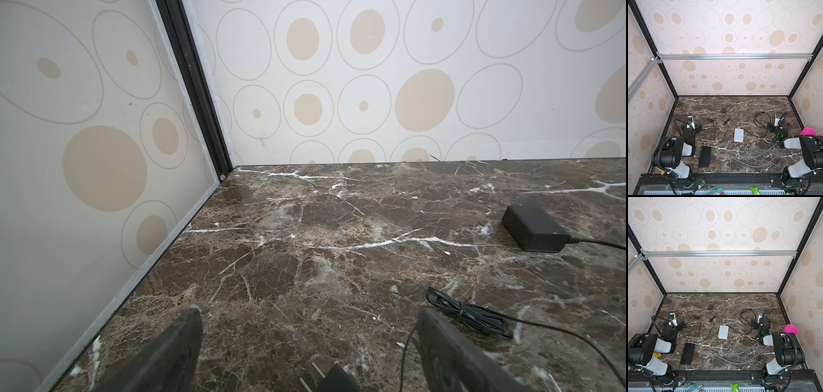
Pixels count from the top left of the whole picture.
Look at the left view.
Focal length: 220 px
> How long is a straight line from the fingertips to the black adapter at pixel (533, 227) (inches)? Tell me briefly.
Close to 11.2 inches.
